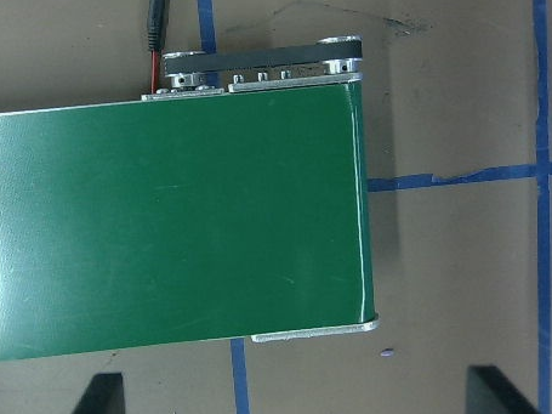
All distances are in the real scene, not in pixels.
<question>Between pixel (127, 64) and pixel (37, 300), what's the distance? No need to be exact. Spell it out.</question>
<answer>one hundred sixty-eight millimetres</answer>
<question>Okay, pixel (432, 207) versus pixel (37, 300): which one's closer to the camera?</question>
<answer>pixel (37, 300)</answer>
<question>depth of pixel (127, 64)
No need to be exact. Spell it out.</question>
<answer>three hundred eighty-four millimetres</answer>
<question>Which one is closer up, pixel (377, 190) or pixel (140, 339)?</question>
<answer>pixel (140, 339)</answer>
